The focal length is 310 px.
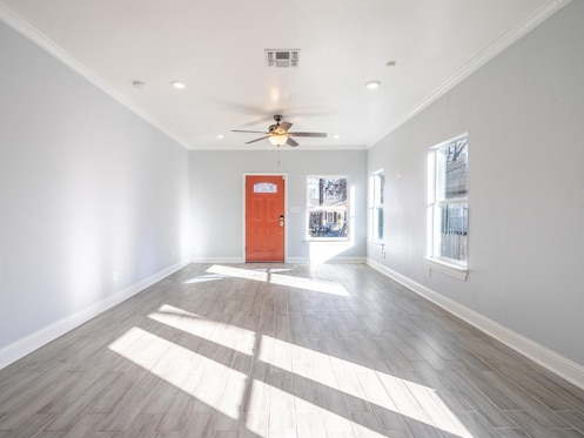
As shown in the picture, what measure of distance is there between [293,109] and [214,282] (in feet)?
10.0

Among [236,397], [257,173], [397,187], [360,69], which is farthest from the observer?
[257,173]

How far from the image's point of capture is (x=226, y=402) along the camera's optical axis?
1.93 m

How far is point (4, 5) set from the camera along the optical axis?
7.25 ft

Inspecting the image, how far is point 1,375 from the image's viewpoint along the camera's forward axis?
2.19 metres

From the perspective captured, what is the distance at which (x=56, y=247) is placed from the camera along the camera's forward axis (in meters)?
2.84

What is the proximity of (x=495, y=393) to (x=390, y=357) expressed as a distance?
2.36 feet

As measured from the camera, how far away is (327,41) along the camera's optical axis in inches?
110

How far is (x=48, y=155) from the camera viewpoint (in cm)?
273

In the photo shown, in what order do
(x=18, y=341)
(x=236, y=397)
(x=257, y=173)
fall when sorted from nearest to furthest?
(x=236, y=397), (x=18, y=341), (x=257, y=173)

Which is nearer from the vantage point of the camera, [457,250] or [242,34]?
[242,34]

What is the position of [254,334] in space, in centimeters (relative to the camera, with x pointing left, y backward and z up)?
(37, -301, -112)

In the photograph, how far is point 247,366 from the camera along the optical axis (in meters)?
2.37

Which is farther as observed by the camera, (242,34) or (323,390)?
(242,34)

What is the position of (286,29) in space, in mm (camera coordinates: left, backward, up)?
(56, -2609, 1612)

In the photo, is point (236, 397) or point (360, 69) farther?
point (360, 69)

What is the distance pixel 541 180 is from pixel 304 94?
269cm

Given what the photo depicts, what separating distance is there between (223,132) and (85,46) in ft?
10.2

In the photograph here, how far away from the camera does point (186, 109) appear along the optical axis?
455cm

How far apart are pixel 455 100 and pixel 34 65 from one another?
424 cm

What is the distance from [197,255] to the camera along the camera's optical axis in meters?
7.18

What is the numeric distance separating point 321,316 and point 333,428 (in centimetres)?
184

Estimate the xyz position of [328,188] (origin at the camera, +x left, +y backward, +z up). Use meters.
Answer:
(-0.84, -7.33, 0.73)
